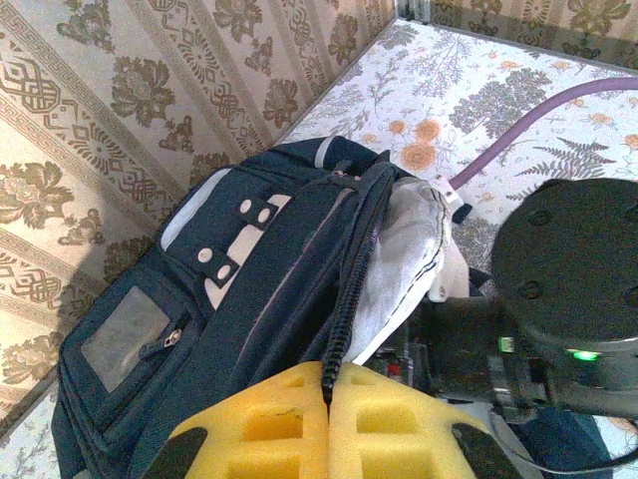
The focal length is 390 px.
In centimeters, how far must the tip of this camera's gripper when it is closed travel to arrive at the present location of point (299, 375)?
1.4

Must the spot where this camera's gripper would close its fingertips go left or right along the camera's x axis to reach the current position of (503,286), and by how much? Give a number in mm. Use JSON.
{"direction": "right", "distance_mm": 59}

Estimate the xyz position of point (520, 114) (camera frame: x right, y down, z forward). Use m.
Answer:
(0.233, -0.148, 0.452)

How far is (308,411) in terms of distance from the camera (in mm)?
69

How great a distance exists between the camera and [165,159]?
0.434 meters

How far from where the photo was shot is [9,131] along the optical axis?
314 millimetres

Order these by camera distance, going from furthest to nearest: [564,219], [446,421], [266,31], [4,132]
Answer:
[266,31], [4,132], [564,219], [446,421]

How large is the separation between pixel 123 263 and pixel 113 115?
0.173m

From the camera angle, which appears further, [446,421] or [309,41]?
[309,41]

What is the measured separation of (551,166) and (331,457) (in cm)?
44.4

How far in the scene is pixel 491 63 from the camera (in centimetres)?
50.1

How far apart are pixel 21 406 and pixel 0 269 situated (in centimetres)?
17.9

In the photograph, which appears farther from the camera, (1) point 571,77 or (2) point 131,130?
(1) point 571,77

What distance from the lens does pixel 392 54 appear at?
556 millimetres

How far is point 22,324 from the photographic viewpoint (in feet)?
1.294

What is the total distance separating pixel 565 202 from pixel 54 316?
1.573 feet

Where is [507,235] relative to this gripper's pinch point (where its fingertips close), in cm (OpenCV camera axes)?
(6.4, -3.6, 4.3)

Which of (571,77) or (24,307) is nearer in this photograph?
(24,307)

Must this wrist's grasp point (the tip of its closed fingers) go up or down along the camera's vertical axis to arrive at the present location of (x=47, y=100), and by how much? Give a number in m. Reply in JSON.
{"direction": "up", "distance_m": 0.152}

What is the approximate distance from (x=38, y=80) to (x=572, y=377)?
0.409 m

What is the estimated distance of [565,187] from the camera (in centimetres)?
13.2

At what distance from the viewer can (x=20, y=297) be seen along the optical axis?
0.381 m

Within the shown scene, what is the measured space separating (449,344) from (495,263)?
8.0 cm

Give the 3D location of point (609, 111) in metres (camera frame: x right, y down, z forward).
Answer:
(0.318, -0.142, 0.425)

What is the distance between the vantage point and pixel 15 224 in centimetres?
34.9

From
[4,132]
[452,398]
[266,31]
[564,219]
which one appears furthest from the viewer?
[266,31]

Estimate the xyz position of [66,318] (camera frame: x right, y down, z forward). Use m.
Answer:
(-0.286, 0.088, 0.429)
